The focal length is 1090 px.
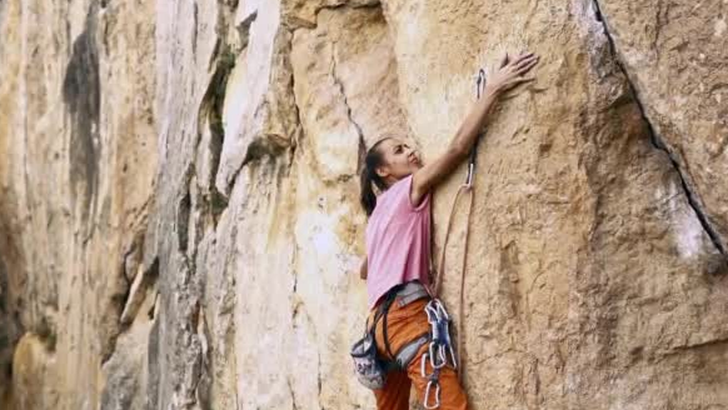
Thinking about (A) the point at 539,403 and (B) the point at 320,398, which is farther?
(B) the point at 320,398

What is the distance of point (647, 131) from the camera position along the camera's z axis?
4192mm

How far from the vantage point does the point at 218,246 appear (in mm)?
8222

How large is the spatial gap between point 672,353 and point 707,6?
4.24 feet

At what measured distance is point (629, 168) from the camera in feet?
13.8

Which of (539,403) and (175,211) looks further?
(175,211)

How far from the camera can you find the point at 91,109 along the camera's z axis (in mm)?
13186

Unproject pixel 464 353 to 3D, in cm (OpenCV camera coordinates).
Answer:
(41, 61, 449)

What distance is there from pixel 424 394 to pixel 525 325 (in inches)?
19.0

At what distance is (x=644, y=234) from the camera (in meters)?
4.18

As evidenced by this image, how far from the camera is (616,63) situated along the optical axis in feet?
13.7

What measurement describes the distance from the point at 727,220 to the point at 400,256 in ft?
4.40

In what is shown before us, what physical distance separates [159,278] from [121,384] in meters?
1.51

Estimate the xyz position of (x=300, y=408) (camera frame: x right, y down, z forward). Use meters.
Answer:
(-0.37, 1.18, 6.36)

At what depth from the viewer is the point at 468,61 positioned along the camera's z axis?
4.62 m

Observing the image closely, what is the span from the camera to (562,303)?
13.8ft

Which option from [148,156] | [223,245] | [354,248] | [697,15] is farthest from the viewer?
[148,156]

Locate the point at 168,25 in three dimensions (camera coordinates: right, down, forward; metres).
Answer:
(-1.89, -1.73, 10.58)

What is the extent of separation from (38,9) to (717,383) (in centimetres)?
1347

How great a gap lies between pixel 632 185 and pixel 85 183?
10026 mm

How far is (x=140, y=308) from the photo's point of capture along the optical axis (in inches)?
451

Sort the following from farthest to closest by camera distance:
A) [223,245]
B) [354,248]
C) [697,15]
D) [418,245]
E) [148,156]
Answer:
[148,156] > [223,245] > [354,248] > [418,245] > [697,15]

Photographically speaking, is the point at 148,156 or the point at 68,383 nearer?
the point at 148,156
